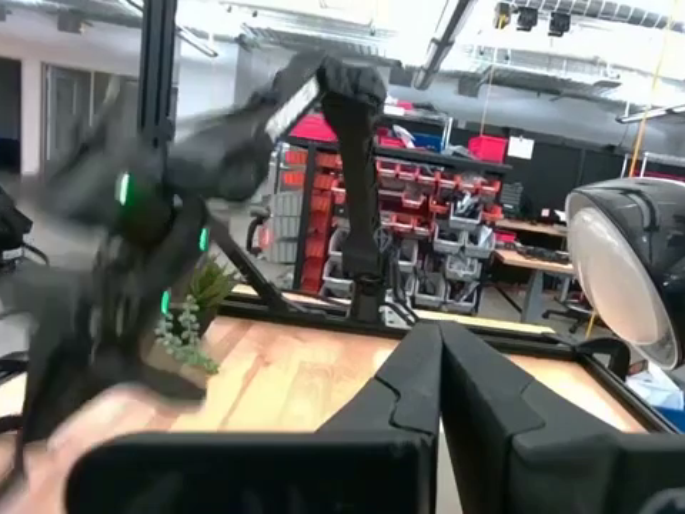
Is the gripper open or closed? Closed, or nearly so.
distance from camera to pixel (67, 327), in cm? About 32.7 cm
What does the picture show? It shows a robot gripper's view of a wooden work surface in a workshop, with a black robot arm, a plant and a rack of bins.
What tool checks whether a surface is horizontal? A spirit level.
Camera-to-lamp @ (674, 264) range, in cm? About 23.9 cm
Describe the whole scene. A black robot arm with green lights, blurred at the left, stands by a wooden work surface with a black frame, and a green plant sits near it. Behind them is a rack full of red and grey bins in a workshop with exposed ducts on the ceiling. Black gripper fingers fill the bottom of the view, and a rounded black object with a pale face is at the right.
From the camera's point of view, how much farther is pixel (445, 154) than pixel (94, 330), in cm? About 203.3 cm
